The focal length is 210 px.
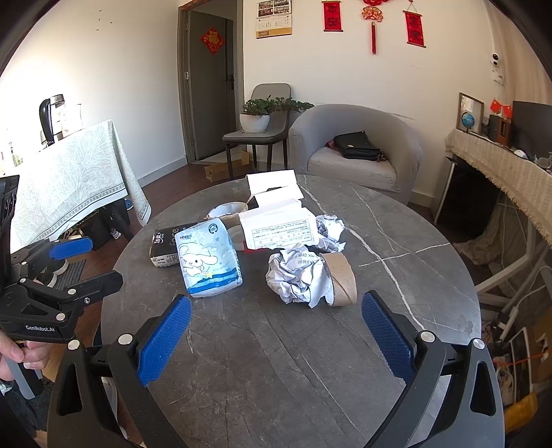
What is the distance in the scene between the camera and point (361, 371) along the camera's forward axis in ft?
0.420

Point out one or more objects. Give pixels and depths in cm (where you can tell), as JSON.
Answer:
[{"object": "cardboard tape ring", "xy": [340, 279]}, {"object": "paper ball", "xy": [297, 276], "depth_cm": 17.7}]

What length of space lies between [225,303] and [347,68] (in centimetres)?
167.6

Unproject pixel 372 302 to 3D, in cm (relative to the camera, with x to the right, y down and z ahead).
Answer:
(4.9, 3.5, 9.4)

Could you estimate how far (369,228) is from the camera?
0.282 metres

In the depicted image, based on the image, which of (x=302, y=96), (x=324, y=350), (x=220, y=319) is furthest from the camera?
(x=302, y=96)

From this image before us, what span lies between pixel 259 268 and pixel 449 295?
224 mm

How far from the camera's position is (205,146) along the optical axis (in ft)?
7.907

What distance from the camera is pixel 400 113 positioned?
1158 millimetres

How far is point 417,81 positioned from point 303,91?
35.50 inches

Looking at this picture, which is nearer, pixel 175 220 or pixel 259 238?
pixel 259 238

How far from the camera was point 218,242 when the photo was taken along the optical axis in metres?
0.213

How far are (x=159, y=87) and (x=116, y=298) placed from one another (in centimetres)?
233.7

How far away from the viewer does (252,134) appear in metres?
1.362

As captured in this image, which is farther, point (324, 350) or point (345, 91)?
point (345, 91)

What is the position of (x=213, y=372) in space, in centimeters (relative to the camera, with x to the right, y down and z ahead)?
(-4.8, 10.7, 13.2)

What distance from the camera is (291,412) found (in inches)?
4.18

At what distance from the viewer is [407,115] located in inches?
44.95
